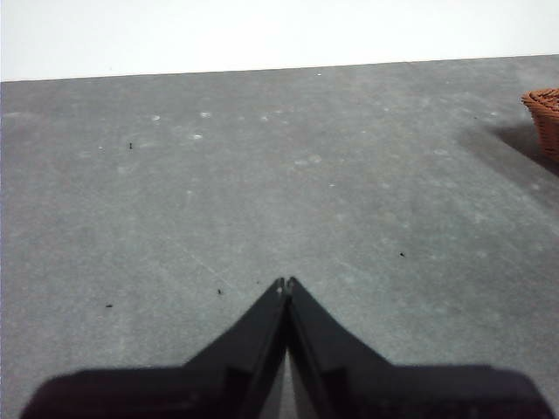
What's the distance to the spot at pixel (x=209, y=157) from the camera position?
0.445 metres

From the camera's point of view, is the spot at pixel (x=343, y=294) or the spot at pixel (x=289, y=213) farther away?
The spot at pixel (x=289, y=213)

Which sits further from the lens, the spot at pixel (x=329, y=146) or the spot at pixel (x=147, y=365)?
The spot at pixel (x=329, y=146)

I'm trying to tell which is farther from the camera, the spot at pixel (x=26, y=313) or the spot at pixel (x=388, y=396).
The spot at pixel (x=26, y=313)

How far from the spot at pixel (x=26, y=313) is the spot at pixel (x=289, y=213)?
0.210 metres

